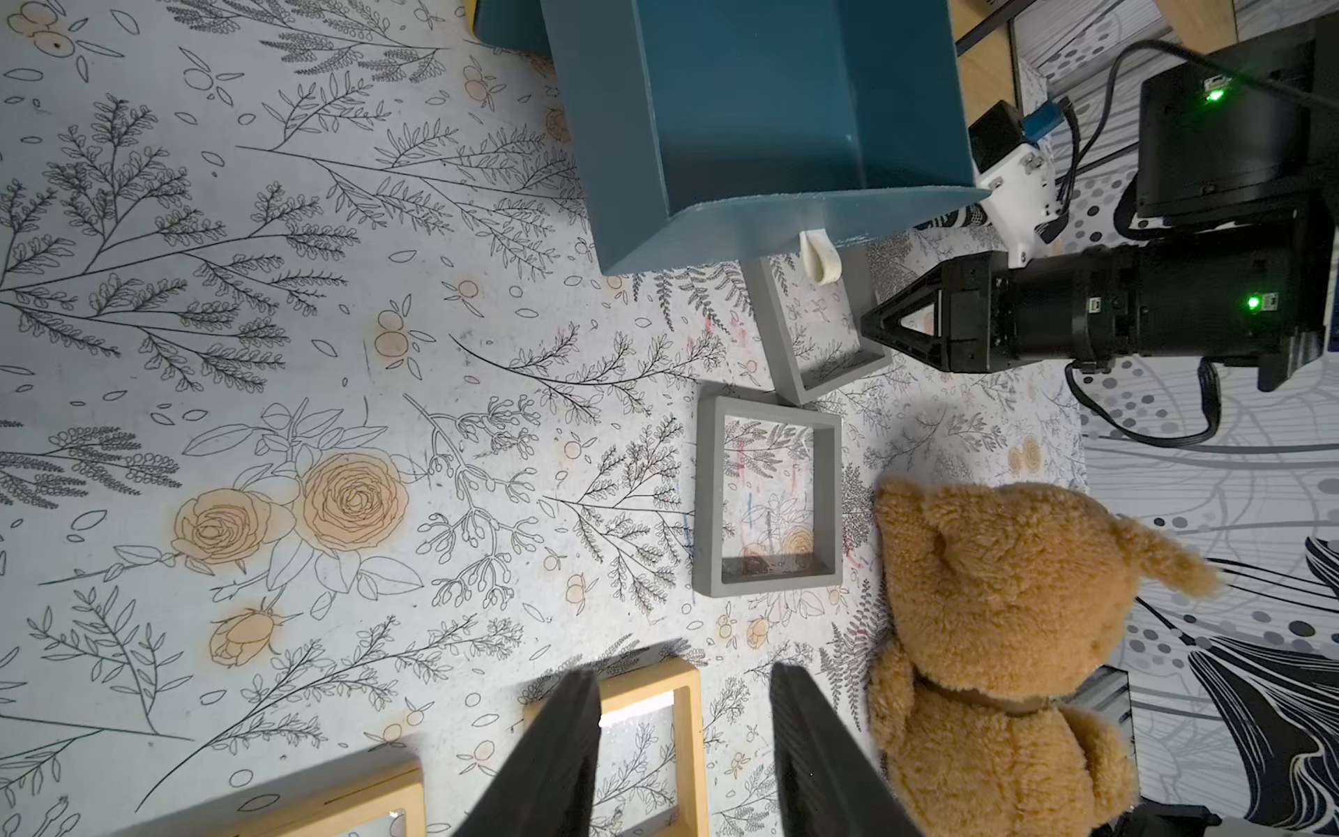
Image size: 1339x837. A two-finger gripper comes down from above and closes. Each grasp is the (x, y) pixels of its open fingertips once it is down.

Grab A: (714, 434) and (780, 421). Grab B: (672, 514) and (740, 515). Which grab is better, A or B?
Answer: B

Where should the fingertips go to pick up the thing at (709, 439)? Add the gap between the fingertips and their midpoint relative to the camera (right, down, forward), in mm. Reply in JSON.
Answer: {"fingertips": [[769, 621], [769, 537]], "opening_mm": 50, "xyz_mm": [60, 98, 308]}

